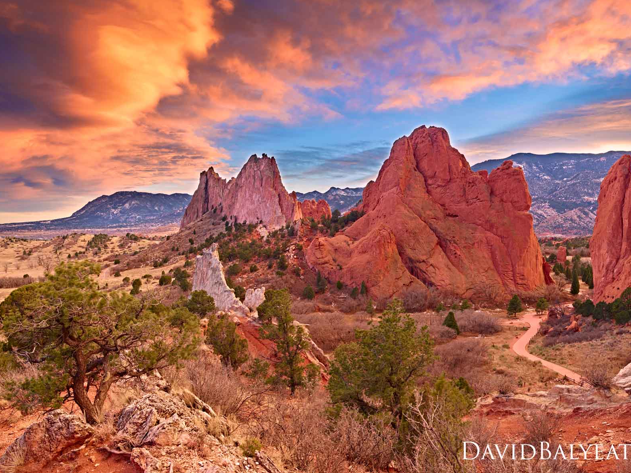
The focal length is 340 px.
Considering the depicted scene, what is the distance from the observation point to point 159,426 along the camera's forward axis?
5.89 metres

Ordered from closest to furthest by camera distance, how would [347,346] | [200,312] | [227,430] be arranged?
[227,430] → [347,346] → [200,312]

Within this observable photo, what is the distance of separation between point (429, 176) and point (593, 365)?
4562 centimetres

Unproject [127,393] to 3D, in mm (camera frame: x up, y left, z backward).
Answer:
(-3960, 4698, -8979)

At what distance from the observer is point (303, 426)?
774cm

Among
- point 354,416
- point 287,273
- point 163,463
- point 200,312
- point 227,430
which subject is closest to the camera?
point 163,463

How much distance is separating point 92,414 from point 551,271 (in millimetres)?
76349

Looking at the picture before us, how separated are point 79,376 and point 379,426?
289 inches

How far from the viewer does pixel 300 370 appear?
17.6 m

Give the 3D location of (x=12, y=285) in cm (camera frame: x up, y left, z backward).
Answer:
(-811, 5036, -6003)

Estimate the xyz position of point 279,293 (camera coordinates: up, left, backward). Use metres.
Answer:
(-3.06, 1.87, -18.41)

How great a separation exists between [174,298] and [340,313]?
19538 mm

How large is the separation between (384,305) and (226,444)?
41.5 meters

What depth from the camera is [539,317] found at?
4266cm

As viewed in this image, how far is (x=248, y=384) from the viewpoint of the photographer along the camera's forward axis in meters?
15.1

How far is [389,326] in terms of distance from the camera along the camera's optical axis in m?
11.4

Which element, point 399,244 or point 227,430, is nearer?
point 227,430

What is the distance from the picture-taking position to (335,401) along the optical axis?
11.4 meters

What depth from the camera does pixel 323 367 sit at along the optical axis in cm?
2245

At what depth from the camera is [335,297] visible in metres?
47.8

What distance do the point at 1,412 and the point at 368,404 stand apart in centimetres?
1009

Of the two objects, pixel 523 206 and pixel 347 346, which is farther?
pixel 523 206

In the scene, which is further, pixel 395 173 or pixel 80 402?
pixel 395 173
